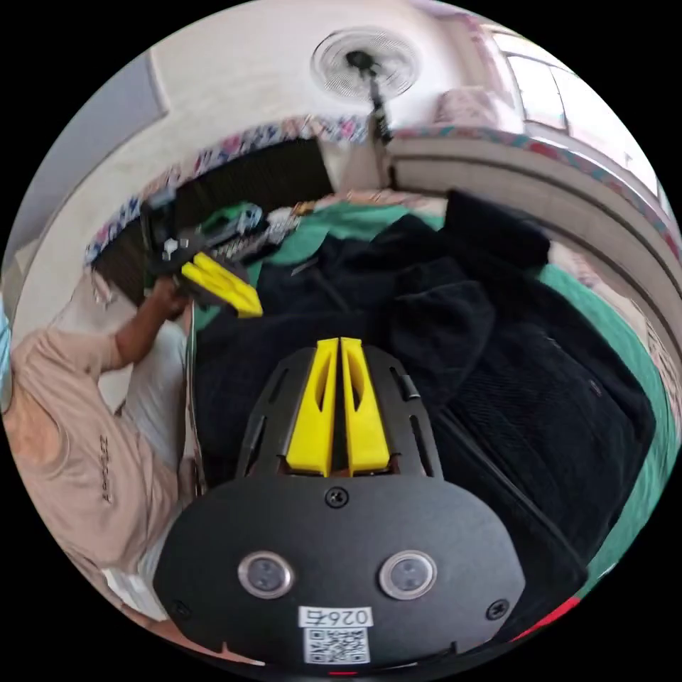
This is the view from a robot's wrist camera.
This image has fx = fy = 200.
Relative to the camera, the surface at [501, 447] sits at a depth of 16.5 cm.
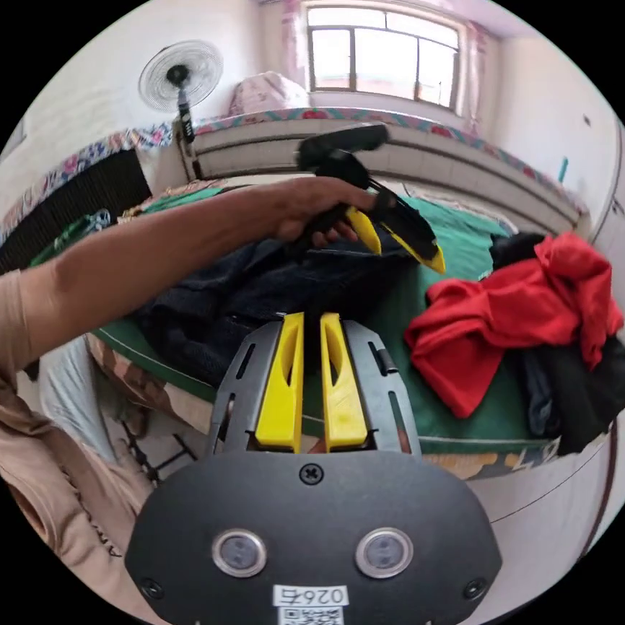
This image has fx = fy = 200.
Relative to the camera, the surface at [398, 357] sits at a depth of 32.4 cm.
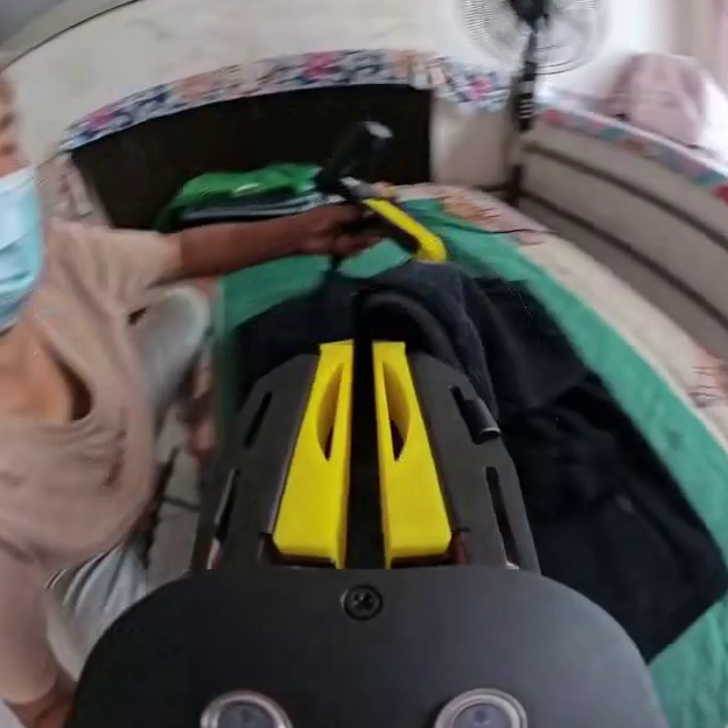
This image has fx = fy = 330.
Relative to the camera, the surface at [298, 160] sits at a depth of 125.7 cm.
